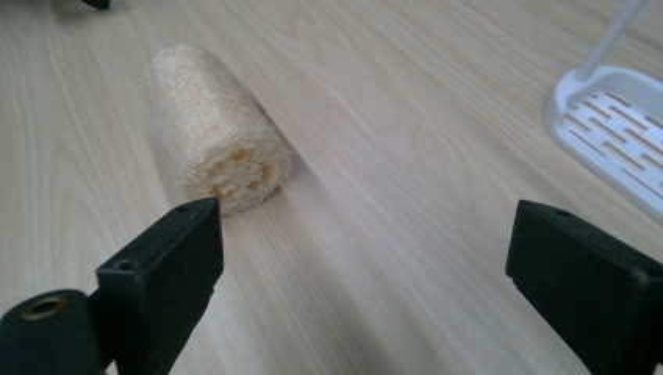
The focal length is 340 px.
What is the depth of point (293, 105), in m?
0.209
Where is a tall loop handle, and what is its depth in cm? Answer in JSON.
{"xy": [609, 42], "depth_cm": 17.1}
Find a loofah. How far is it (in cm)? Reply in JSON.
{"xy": [213, 141], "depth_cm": 13.1}
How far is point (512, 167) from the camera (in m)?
0.179
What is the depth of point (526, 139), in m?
0.189
